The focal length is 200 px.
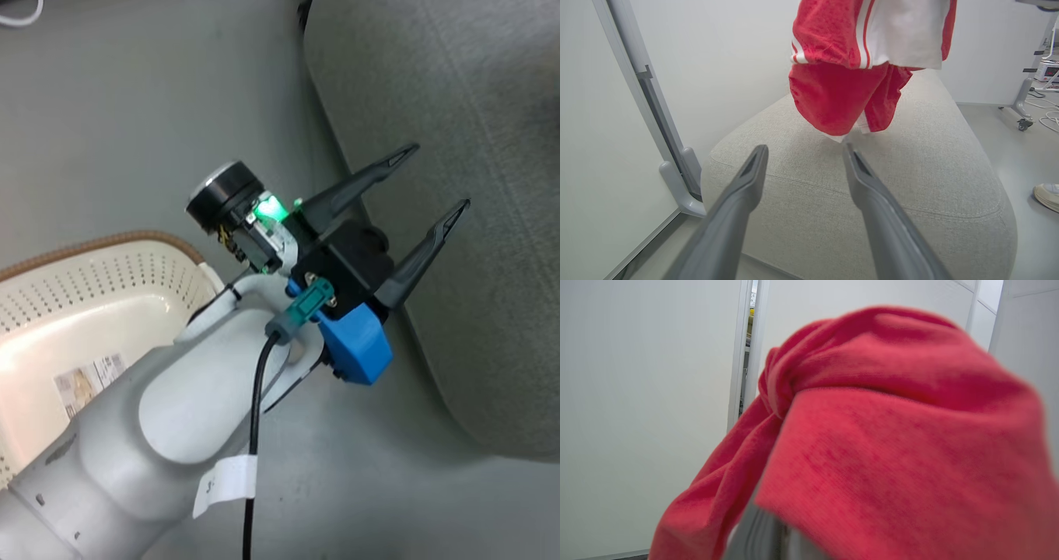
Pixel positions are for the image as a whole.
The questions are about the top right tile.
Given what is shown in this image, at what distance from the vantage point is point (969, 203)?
245 mm

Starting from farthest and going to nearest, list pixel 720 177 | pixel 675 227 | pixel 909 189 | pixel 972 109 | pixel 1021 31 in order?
pixel 972 109 > pixel 1021 31 > pixel 675 227 > pixel 720 177 > pixel 909 189

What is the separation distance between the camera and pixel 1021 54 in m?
1.161

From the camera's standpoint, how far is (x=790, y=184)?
32.2 cm

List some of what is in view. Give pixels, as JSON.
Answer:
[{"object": "shoe", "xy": [1051, 197]}]

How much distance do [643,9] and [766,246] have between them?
63.9cm

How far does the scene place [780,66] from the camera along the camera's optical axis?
1.147m

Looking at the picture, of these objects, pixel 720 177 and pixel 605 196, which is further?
pixel 605 196

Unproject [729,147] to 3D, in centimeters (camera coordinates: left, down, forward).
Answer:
(16.7, 1.4, 41.6)

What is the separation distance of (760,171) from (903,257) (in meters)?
0.062

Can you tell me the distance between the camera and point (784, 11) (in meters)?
1.104

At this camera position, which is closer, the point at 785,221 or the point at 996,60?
the point at 785,221

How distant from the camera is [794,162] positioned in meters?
0.340

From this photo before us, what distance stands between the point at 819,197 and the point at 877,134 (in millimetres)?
159

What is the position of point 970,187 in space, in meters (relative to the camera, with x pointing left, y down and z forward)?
(-0.217, 0.064, 0.260)

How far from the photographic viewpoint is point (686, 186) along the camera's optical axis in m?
0.674

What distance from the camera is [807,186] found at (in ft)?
1.021

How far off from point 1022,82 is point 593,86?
6.877 ft
